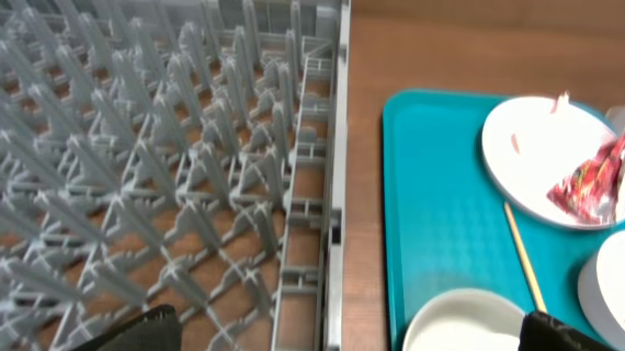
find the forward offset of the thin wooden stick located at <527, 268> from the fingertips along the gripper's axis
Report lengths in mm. About 216 mm.
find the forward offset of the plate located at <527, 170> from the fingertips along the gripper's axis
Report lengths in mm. About 318 mm.
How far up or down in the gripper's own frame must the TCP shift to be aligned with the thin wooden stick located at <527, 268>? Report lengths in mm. 145 mm down.
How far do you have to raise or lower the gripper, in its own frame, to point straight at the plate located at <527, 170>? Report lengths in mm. 82 mm down.
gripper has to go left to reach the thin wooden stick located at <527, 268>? Nope.
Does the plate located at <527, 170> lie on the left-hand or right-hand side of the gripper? right
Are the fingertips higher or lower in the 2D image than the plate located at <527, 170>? Lower.
